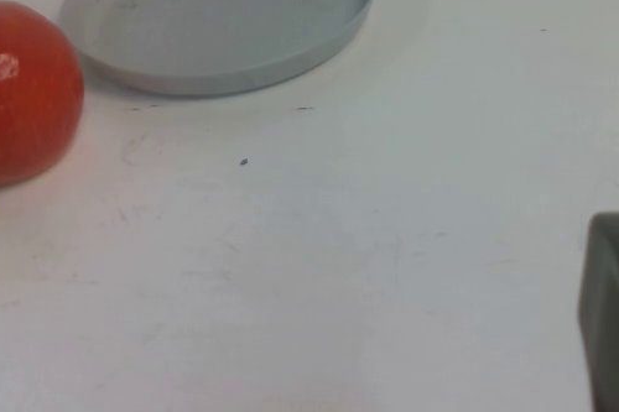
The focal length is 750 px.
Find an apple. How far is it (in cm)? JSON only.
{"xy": [24, 78], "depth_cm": 31.5}
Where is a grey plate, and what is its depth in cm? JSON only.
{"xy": [222, 6], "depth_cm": 45.2}
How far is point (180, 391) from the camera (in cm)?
25.5
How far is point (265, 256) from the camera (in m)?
0.299
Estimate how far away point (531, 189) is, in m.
0.320
